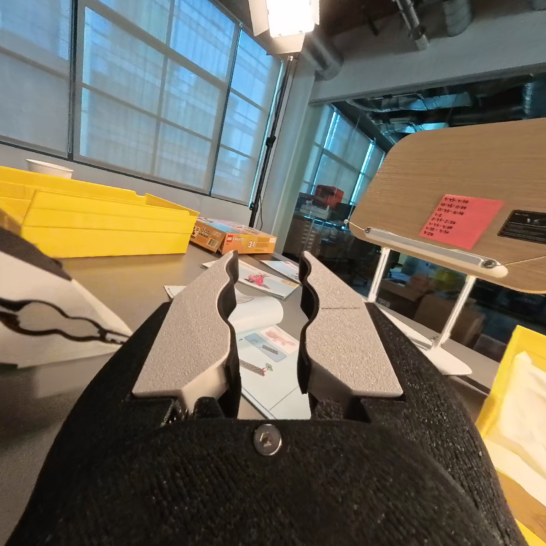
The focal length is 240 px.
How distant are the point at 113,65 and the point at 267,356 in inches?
131.13

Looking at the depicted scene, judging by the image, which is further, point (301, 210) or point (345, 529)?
point (301, 210)

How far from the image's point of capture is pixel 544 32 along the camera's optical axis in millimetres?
1877

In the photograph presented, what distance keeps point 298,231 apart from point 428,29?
268.7 centimetres

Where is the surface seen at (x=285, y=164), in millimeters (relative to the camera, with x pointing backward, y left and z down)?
(-3653, -184, -1654)

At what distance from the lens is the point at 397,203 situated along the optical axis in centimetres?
45.3

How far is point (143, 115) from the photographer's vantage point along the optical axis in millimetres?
2611

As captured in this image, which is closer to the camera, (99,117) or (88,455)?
(88,455)

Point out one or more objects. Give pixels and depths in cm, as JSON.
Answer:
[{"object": "box", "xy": [250, 238], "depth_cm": 71.0}, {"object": "booklet", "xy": [262, 344], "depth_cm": 29.2}]

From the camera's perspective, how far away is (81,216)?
1.176 ft

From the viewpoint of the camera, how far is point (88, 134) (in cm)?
237.0

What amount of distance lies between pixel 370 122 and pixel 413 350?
5466mm

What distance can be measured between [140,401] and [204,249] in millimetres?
616

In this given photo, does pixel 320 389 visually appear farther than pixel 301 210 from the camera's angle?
No

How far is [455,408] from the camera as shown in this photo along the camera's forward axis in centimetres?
6.0

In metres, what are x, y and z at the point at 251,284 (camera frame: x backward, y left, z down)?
(-0.480, 0.044, 0.024)

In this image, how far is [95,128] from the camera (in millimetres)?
2392

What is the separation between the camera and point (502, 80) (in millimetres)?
2597
